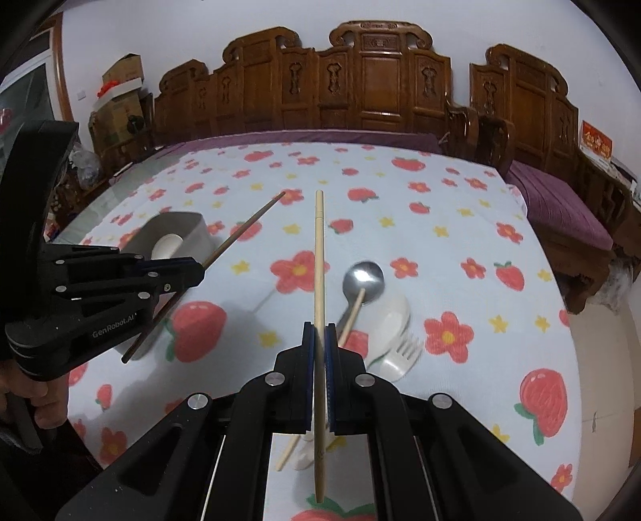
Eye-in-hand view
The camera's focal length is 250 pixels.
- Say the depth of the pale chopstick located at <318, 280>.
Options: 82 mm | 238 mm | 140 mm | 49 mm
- 140 mm
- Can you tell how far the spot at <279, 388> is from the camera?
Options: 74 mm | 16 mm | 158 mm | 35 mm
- 74 mm
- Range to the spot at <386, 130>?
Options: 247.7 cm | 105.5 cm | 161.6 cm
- 105.5 cm
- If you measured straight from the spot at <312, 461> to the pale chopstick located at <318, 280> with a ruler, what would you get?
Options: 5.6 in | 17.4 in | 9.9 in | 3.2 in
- 5.6 in
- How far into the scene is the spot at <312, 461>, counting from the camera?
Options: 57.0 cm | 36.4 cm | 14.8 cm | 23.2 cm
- 14.8 cm
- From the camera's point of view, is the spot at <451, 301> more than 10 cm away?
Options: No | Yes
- Yes
